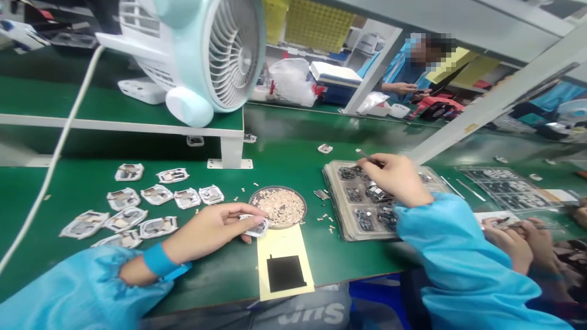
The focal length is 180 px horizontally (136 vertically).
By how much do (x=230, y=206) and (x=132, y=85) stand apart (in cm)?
30.4

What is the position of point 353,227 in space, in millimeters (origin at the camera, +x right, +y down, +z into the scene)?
(109, 151, 321)

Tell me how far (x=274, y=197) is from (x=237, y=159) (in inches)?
5.25

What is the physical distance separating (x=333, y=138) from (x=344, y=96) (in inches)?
11.46

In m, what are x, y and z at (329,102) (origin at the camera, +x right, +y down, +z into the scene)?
(0.156, -0.364, 0.818)

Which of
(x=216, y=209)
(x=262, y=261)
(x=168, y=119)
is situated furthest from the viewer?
(x=168, y=119)

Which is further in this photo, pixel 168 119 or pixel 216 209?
pixel 168 119

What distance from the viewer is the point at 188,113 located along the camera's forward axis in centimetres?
24.8

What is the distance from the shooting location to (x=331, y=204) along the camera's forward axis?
1.312ft

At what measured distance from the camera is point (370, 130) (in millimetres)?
1037

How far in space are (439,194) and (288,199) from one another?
0.27 metres

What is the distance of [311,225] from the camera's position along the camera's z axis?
0.35 metres

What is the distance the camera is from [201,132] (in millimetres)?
307

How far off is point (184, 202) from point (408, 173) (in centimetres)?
40.2

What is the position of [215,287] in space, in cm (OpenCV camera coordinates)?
(-11.1, 23.2, 24.4)

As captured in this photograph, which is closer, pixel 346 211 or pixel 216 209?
pixel 216 209

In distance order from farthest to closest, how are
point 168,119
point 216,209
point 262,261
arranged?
point 168,119 > point 262,261 > point 216,209

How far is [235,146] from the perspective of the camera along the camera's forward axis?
355mm

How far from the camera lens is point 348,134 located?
101.8 cm

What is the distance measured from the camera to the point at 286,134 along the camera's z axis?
35.52 inches

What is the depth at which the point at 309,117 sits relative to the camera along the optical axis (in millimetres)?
836

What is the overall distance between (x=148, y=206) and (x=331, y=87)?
85.0 cm
